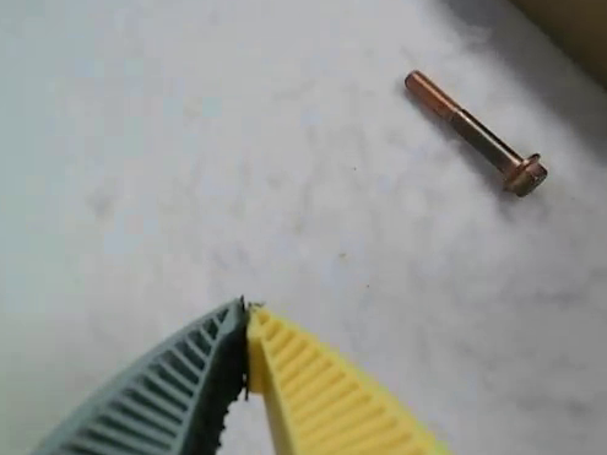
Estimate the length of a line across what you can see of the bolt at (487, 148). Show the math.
Actual size ≈ 6.8 cm
Edge pixels: (409, 93), (540, 185)
Size in the image = sqrt((540 - 409)^2 + (185 - 93)^2) = 160 px
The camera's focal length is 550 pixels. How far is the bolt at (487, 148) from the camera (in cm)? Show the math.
Distance from the camera = focal length * actual size / size in the image = 550 * 6.8 / 160 = 23.4 cm
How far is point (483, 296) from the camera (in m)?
0.225
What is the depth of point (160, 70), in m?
0.277
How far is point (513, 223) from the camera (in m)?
0.230
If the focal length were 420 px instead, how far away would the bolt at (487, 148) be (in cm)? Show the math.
Distance from the camera = focal length * actual size / size in the image = 420 * 6.8 / 160 = 17.9 cm
